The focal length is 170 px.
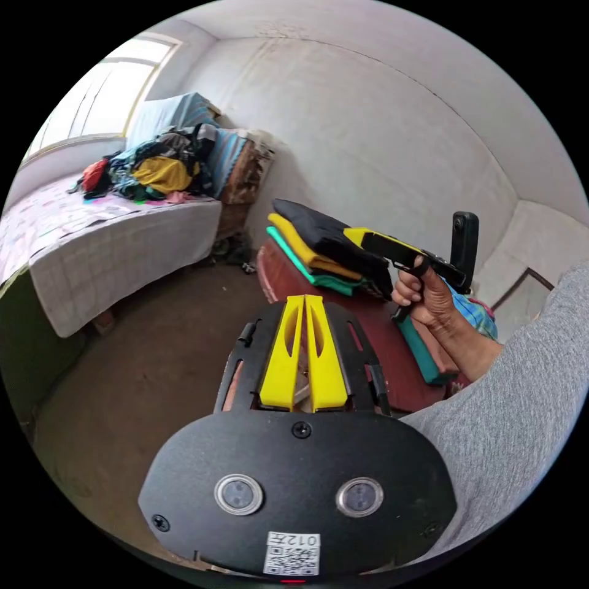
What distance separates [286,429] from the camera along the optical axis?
4.7 centimetres

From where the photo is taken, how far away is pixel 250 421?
0.159 feet

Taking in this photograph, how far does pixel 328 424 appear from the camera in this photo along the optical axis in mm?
48

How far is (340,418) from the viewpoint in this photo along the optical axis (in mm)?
50

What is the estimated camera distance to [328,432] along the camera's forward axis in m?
0.046

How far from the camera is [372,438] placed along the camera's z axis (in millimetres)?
43

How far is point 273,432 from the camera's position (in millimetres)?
46

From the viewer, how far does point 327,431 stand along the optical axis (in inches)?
1.82
